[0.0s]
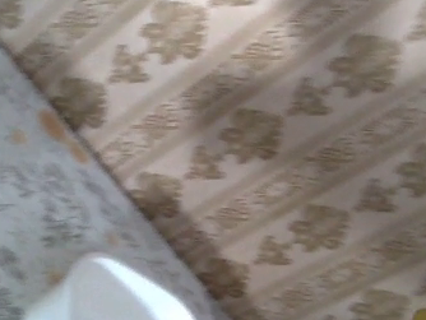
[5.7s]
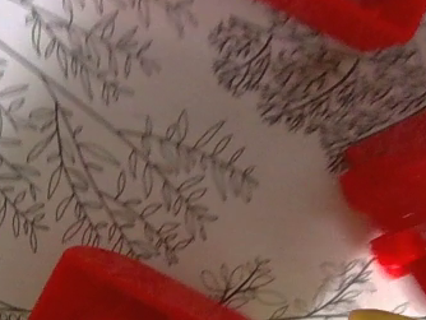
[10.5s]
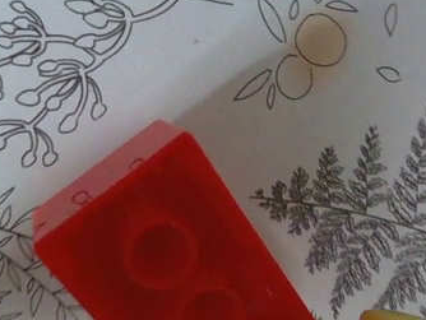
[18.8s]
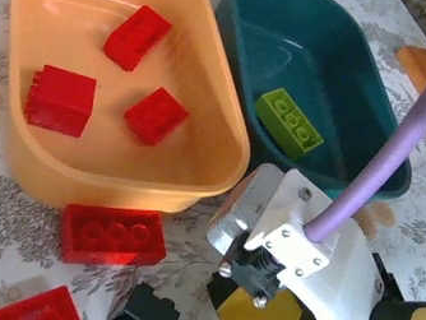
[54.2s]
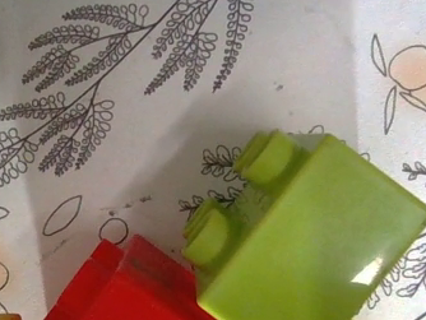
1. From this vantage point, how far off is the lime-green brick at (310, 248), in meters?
I'd estimate 0.074 metres.
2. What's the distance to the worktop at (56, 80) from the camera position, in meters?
Somewhere near 0.100 metres.
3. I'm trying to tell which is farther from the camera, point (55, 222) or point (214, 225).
I'd go with point (55, 222).
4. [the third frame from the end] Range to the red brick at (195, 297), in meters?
The red brick at (195, 297) sits about 0.090 metres away.
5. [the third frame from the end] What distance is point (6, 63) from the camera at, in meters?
It's 0.090 metres away.
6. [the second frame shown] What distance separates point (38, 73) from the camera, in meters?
Its depth is about 0.105 metres.
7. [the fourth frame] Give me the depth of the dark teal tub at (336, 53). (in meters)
About 0.548 metres from the camera.
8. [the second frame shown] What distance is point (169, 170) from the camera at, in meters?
Its depth is about 0.111 metres.
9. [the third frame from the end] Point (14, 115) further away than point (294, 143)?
no
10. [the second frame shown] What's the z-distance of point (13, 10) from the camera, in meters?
It's about 0.103 metres away.
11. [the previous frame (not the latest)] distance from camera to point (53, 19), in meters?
0.400 metres from the camera.
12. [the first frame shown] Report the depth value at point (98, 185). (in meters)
It's 0.534 metres away.
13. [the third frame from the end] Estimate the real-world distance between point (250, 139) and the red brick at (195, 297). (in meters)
Around 0.038 metres, point to point.
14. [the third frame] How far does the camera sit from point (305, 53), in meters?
Point (305, 53) sits about 0.112 metres away.
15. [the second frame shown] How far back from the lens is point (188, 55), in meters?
The camera is 0.109 metres from point (188, 55).
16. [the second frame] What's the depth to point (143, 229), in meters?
0.111 metres from the camera.
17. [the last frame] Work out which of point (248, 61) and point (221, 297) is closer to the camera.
Point (221, 297) is in front.
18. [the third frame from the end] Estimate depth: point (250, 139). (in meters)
0.111 metres or so.
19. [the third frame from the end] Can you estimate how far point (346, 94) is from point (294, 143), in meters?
Roughly 0.016 metres in a straight line.
